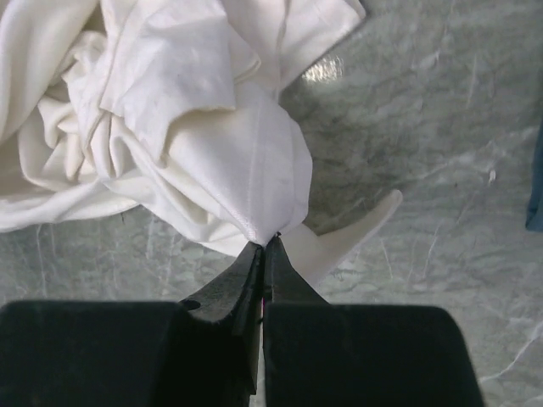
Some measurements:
distance from camera to the cream fabric near [221, 162] (cm)? Round it. Answer in JSON.
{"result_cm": 17}
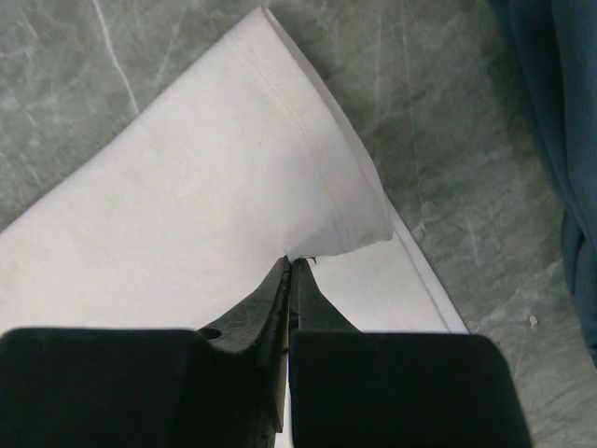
distance from camera to pixel [416, 223] (cm)? Round it. Answer in JSON.
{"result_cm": 18}
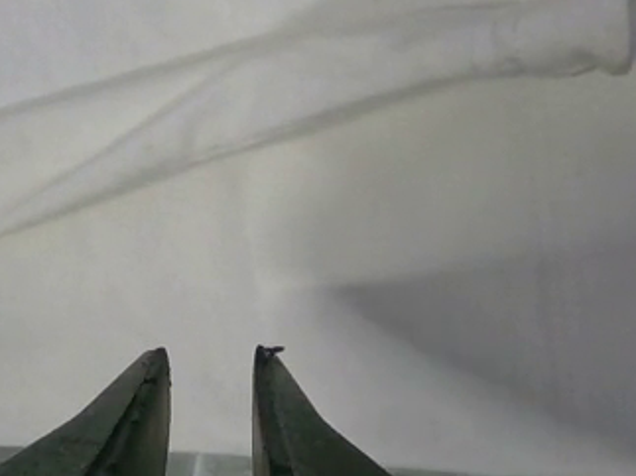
distance from camera to pixel [217, 270] (cm)? Round it. Answer in JSON.
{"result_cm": 18}
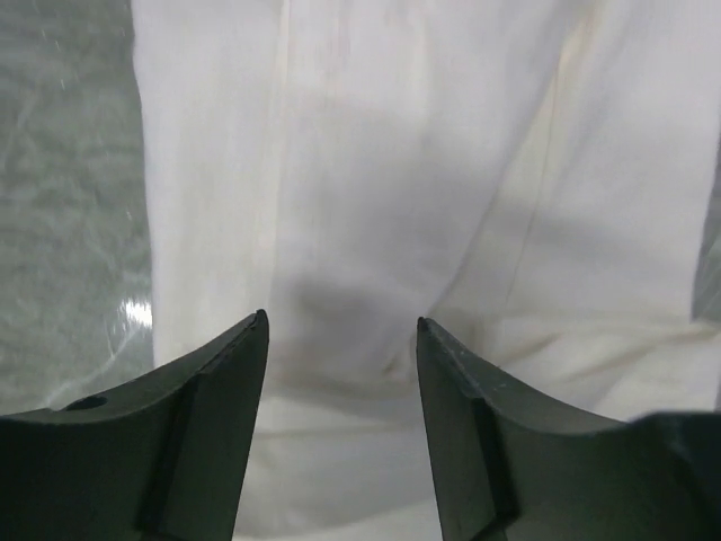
distance from camera to the white t-shirt near [394, 169] (cm)? Round it. Answer in JSON.
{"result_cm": 19}
